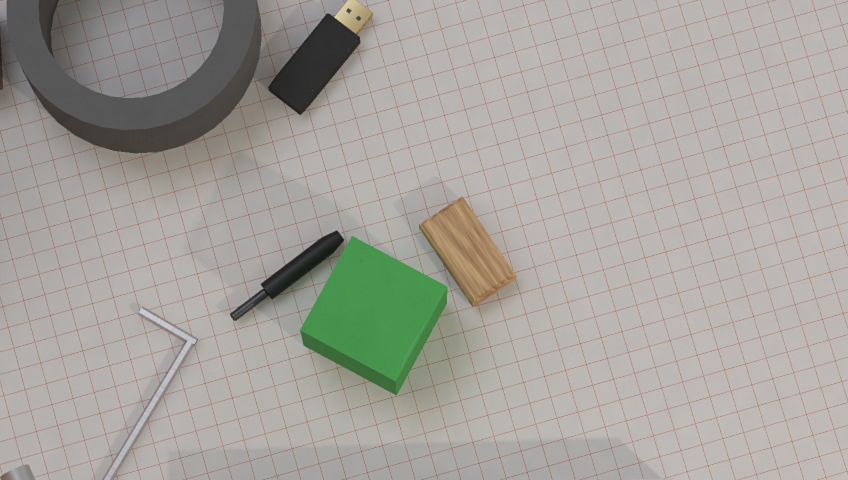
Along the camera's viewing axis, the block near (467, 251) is 1.43m out.
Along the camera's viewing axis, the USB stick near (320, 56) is 1.44m out.
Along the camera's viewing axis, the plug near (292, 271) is 1.43m out.
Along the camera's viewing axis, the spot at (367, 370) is 1.40m out.
